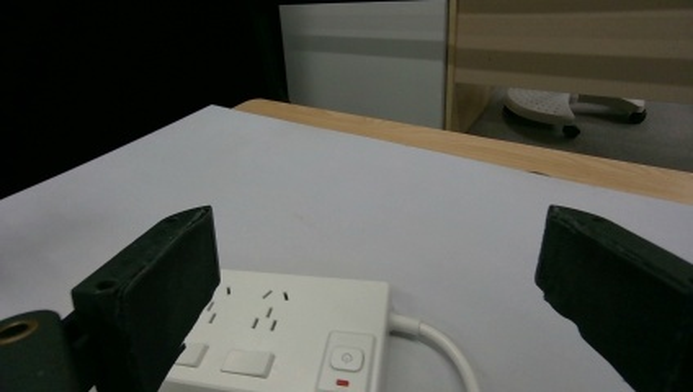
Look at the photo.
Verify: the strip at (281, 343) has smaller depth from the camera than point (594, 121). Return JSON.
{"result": true}
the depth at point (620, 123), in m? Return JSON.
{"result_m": 1.615}
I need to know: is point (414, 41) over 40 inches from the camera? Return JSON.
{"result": true}
